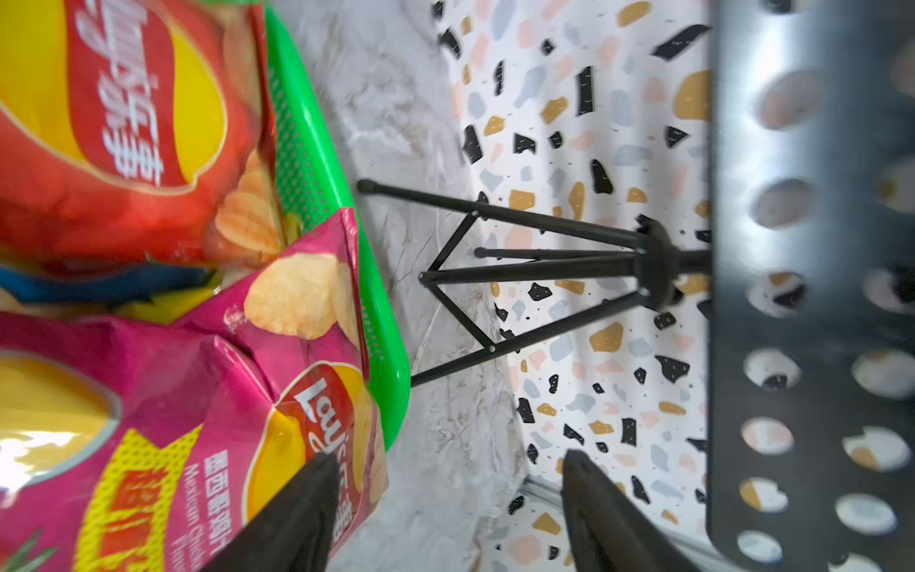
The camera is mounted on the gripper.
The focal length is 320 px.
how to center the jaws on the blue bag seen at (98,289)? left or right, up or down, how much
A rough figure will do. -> 0.21 metres to the left / 0.00 metres up.
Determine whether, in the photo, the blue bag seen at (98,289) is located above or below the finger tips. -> Above.
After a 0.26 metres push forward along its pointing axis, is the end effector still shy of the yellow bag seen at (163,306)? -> No.
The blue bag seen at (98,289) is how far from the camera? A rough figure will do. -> 0.19 metres.
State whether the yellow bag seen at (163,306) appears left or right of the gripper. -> Left.
